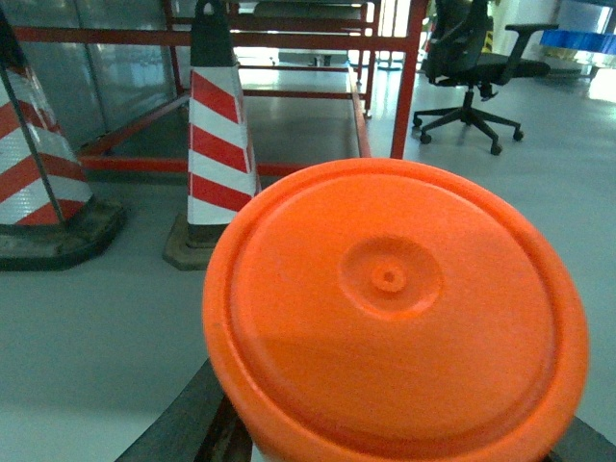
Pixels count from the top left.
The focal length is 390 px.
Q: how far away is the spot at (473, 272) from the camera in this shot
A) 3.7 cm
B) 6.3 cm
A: B
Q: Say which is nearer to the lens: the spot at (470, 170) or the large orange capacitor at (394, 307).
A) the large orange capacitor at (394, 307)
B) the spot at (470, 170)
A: A
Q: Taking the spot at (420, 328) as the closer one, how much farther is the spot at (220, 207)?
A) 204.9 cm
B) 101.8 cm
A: B
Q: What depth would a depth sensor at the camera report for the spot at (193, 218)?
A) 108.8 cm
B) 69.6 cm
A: A
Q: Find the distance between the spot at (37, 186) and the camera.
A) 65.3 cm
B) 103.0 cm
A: B
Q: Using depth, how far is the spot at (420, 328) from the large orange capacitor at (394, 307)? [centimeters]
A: 0.5 cm.
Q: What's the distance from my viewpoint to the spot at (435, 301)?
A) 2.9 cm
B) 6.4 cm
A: B
